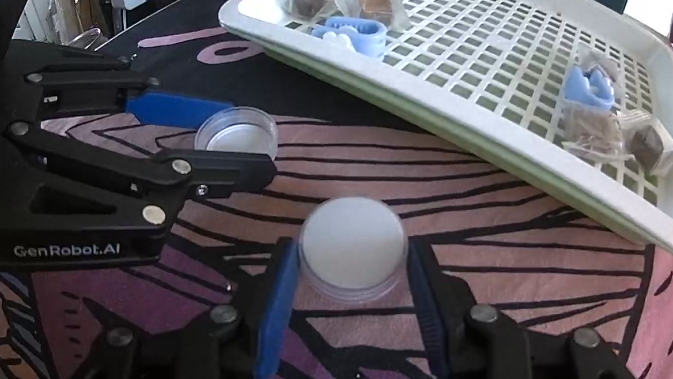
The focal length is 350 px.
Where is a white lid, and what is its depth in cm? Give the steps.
Pixel: (354, 248)
Edges: (352, 196), (352, 304)
Apparent size = 304 - 196 = 108 px
Actual size ≈ 3.9 cm
Distance = focal length × actual size / apparent size = 350 × 3.9 / 108 = 12.6 cm
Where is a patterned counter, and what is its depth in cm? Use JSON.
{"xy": [602, 289], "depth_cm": 12.0}
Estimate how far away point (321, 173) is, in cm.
16.4
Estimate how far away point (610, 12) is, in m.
0.247
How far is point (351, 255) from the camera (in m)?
0.116
